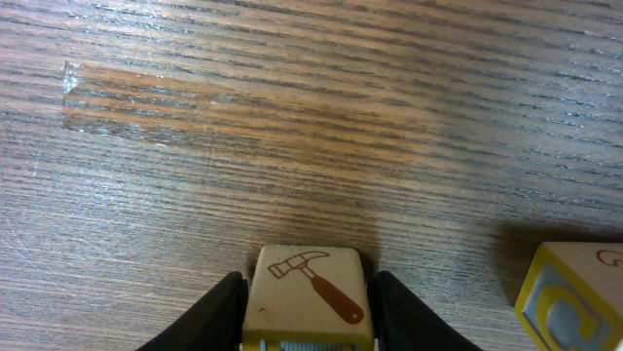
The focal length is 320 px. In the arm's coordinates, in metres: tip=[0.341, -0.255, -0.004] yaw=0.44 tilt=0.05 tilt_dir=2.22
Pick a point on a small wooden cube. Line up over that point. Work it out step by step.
Small wooden cube: at (308, 308)
Going straight down, the gripper lands at: (309, 275)
Gap right in the image ≈ -0.001 m
Gap up in the image ≈ 0.010 m (measured in the arm's xy plane; from this camera angle, the point appears below the landing spot)
Image right, in the arm's axes = (cos(yaw), sin(yaw)) = (cos(0.44), sin(0.44)) = (0.905, 0.426)
Image up, in the arm's axes = (-sin(yaw), cos(yaw)) = (-0.426, 0.905)
Move = gap right × image right + gap up × image up = -0.001 × (0.905, 0.426) + 0.010 × (-0.426, 0.905) = (-0.005, 0.009) m
Target = tip + move = (0.341, -0.255) + (-0.005, 0.009) = (0.336, -0.246) m
Distance to move = √((-0.005)² + 0.009²) = 0.010 m
Lined up to begin with (within 0.02 m)? 0.010 < 0.02, so yes
